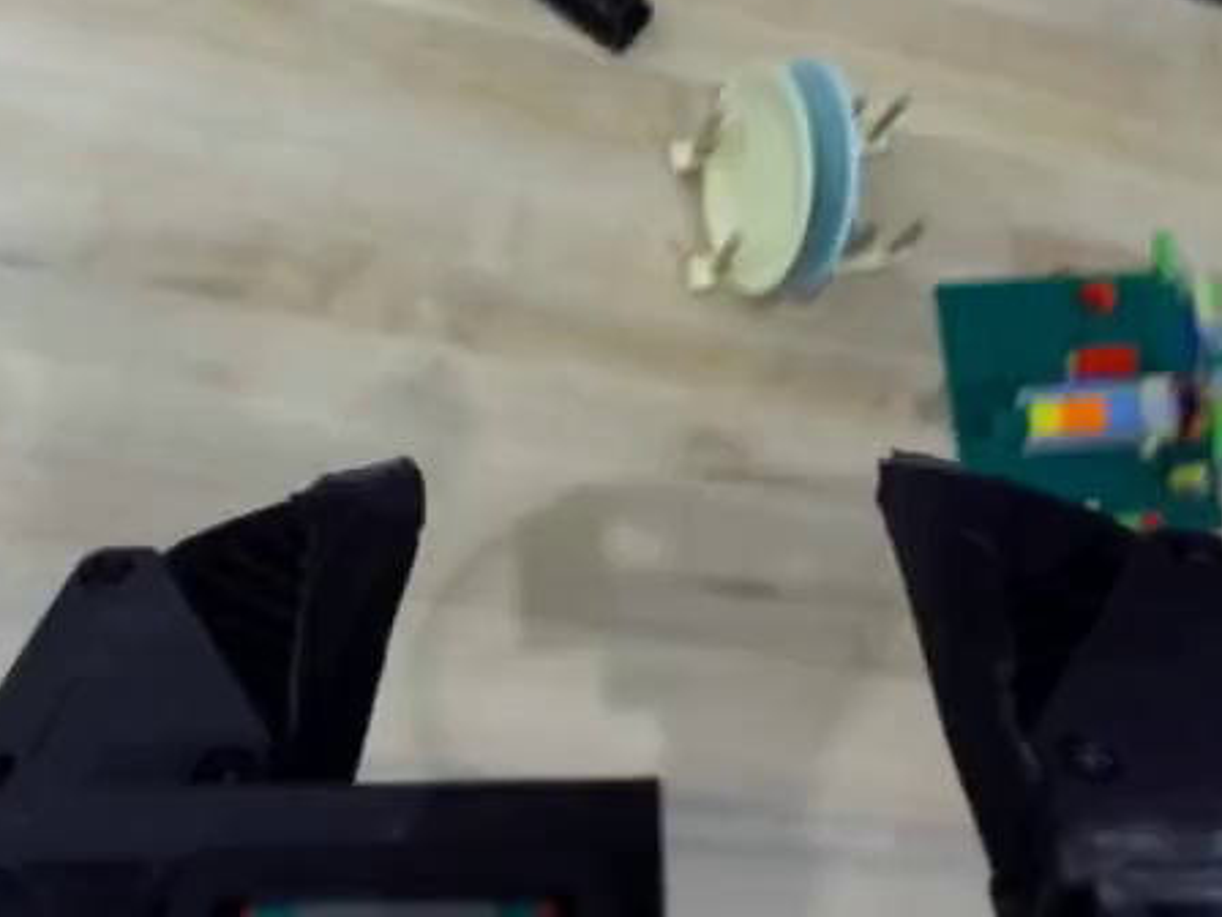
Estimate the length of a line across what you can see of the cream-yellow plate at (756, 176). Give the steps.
Actual size ≈ 11.0 cm
Edge pixels: (756, 69), (756, 293)
Size in the image = 293 − 69 = 224 px
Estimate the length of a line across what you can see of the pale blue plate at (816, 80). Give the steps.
Actual size ≈ 10.5 cm
Edge pixels: (821, 288), (826, 64)
Size in the image = √((826 − 821)² + (288 − 64)²) = 224 px
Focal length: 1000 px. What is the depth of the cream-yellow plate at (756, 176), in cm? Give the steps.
Depth = focal length × actual size / size in the image = 1000 × 11.0 / 224 = 49.1 cm
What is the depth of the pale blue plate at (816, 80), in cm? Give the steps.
Depth = focal length × actual size / size in the image = 1000 × 10.5 / 224 = 46.9 cm
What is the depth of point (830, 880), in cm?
52.7
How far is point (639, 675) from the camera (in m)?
0.525
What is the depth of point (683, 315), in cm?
55.5
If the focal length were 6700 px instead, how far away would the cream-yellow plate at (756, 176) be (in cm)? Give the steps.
Depth = focal length × actual size / size in the image = 6700 × 11.0 / 224 = 329.0 cm
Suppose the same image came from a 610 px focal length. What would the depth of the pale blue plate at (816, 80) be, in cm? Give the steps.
Depth = focal length × actual size / size in the image = 610 × 10.5 / 224 = 28.6 cm
